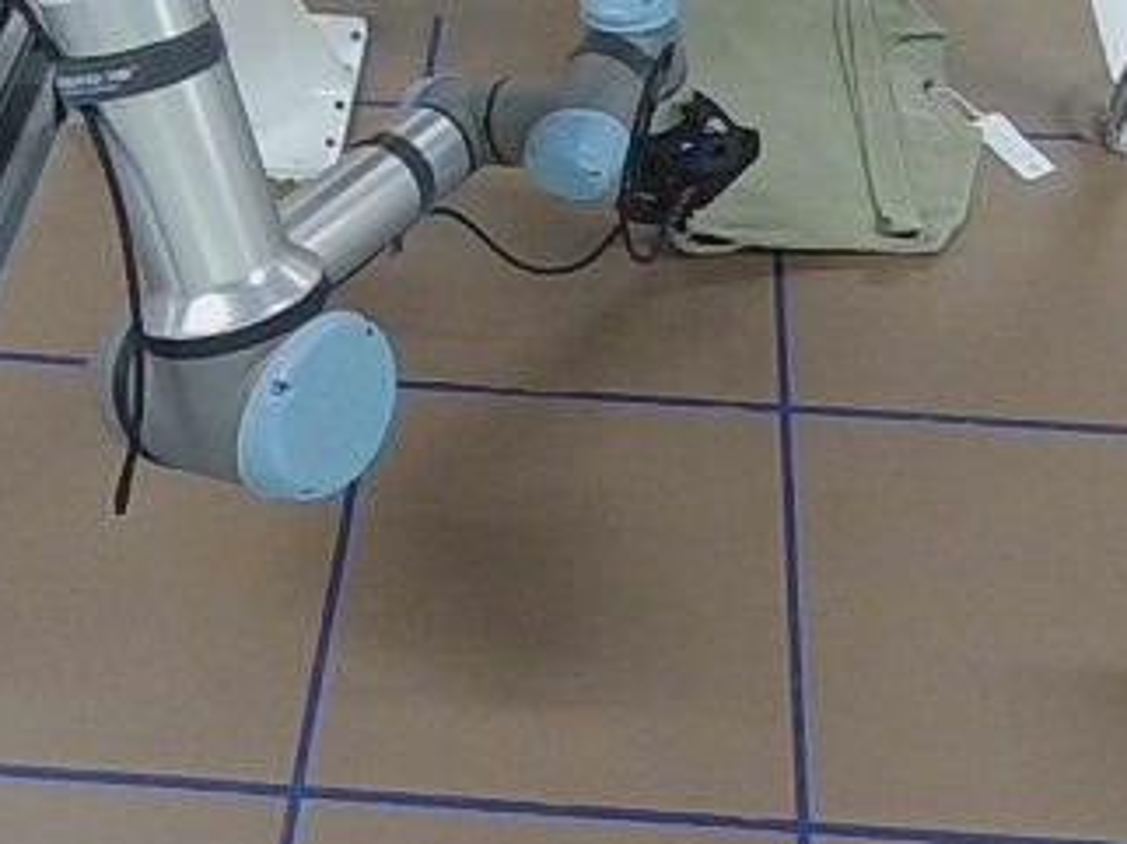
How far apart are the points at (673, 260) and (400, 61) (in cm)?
43.5
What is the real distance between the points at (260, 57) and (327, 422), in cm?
75.3
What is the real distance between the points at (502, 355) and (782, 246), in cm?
32.0
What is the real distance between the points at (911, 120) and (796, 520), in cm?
55.5
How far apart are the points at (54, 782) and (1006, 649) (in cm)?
78.7
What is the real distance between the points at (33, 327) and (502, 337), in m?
0.466
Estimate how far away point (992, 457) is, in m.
1.205
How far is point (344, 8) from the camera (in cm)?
157.5
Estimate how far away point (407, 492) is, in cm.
118.3
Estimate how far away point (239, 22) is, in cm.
133.8
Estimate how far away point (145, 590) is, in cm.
111.9
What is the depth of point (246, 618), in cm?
110.8
